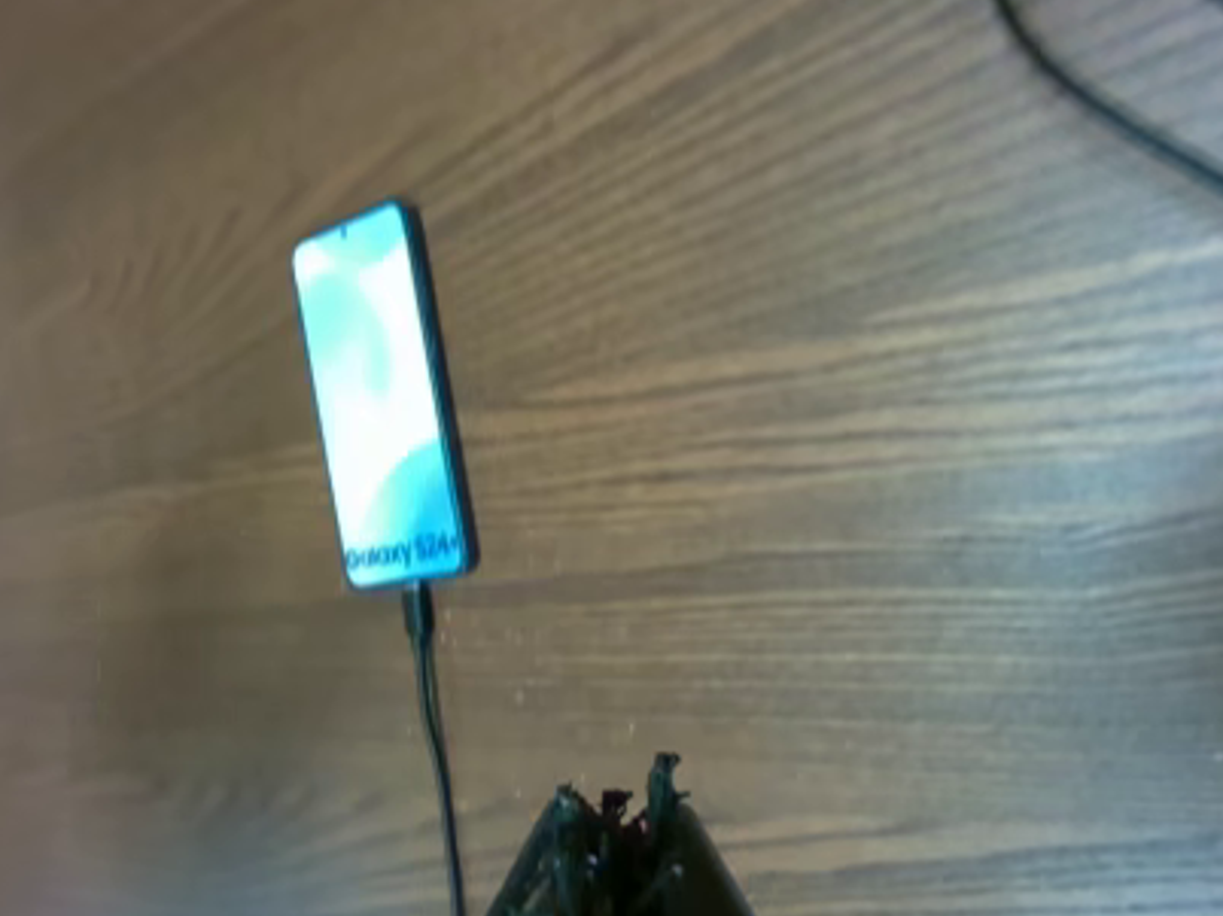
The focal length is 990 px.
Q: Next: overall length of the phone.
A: About 15.6 centimeters
